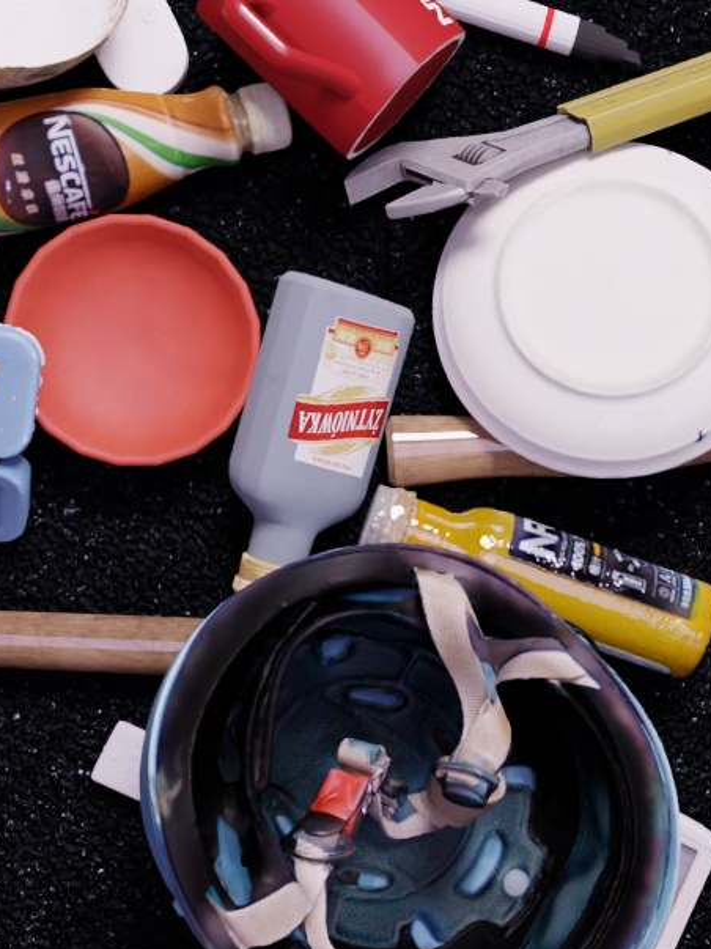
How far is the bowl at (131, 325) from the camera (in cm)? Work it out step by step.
Endpoints: (4, 320), (259, 320)
True size: about 12.7 cm
Apparent size = 259 - 4 = 255 px
Focal length: about 1440 px
Depth = focal length * true size / apparent size = 1440 * 12.7 / 255 = 71.7 cm
